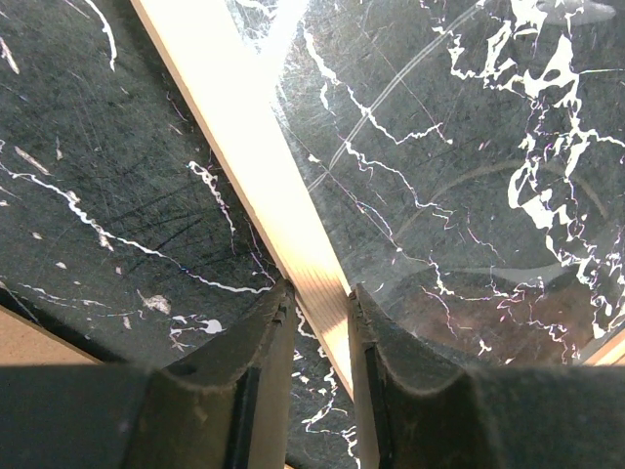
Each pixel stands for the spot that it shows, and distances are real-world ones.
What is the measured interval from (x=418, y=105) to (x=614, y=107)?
122 mm

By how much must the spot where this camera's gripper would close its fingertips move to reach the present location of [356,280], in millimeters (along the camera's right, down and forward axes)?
(16, 0, 23)

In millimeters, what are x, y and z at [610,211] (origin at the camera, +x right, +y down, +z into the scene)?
(174, -13, 239)

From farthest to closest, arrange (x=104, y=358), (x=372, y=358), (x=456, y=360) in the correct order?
(x=456, y=360) > (x=104, y=358) > (x=372, y=358)

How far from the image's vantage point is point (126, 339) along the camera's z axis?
5.46 inches

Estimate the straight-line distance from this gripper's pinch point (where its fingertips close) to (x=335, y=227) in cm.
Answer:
2.4

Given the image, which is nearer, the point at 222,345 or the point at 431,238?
the point at 222,345

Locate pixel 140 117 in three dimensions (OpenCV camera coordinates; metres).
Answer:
(-0.046, -0.031, 0.113)

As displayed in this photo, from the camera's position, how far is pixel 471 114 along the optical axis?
0.532ft

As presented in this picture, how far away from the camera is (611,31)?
0.177 metres

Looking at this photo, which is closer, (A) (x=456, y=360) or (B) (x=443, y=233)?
(B) (x=443, y=233)

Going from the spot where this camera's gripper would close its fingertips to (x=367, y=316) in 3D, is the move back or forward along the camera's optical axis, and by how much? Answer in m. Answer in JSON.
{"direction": "back", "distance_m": 0.042}

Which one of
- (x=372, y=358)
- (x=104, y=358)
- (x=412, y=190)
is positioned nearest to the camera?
(x=372, y=358)

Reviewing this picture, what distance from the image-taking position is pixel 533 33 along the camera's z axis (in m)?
0.159

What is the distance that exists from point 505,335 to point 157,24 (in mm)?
235

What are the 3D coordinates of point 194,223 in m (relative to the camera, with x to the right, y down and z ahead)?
(-0.036, -0.003, 0.132)

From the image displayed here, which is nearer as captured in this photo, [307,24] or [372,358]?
[372,358]

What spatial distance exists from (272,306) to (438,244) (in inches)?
3.87

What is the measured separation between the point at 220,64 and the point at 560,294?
239mm

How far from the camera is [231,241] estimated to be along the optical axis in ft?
0.461

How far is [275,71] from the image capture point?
12.4 centimetres

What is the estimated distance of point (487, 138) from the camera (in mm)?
171

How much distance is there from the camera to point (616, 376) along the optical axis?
3.2 centimetres

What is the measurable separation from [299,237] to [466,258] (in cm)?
9.4

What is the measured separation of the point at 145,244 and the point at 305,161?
0.184 ft

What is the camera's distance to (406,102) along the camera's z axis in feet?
0.483

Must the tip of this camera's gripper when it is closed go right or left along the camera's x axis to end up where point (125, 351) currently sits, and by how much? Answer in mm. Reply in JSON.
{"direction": "left", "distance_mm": 64}
